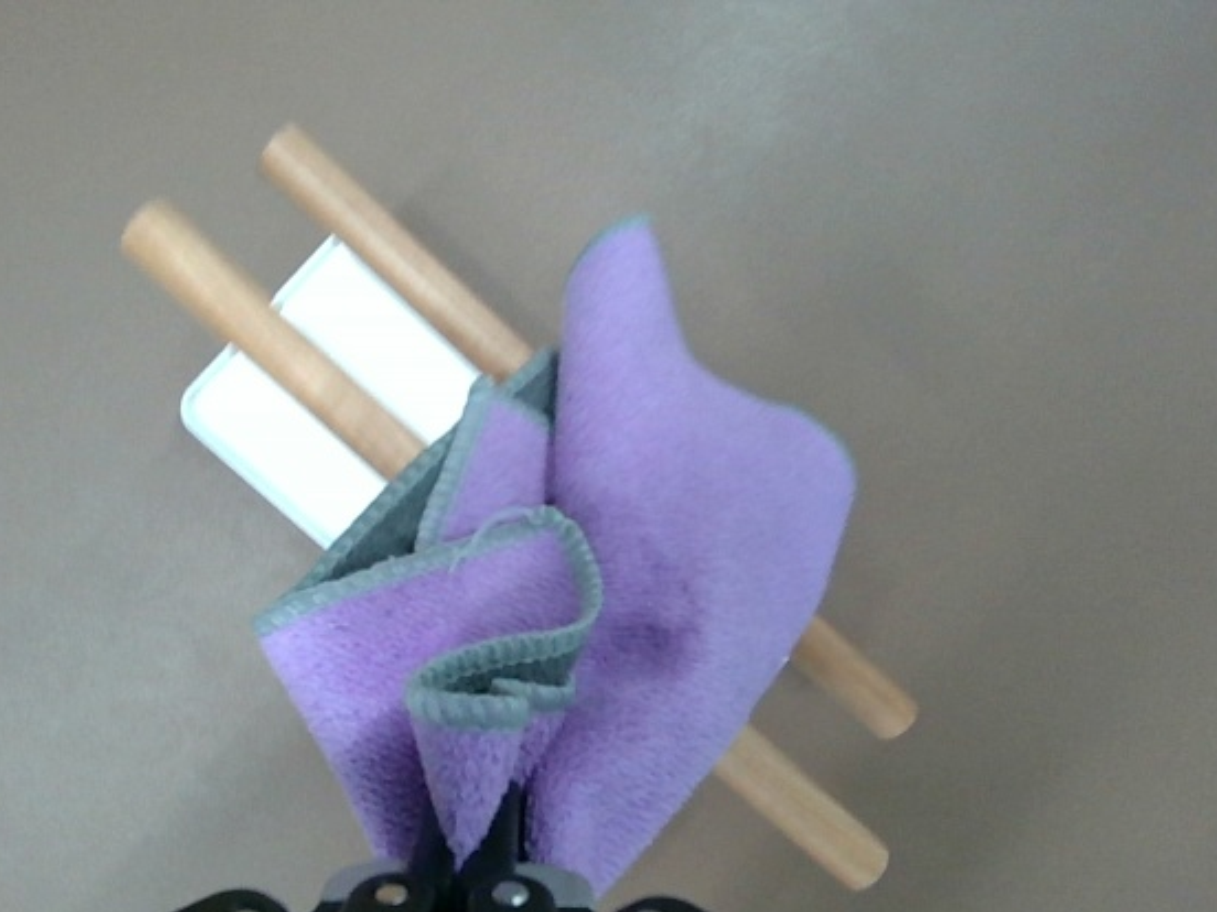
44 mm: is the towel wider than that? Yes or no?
Yes
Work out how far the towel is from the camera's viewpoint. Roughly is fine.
167 mm
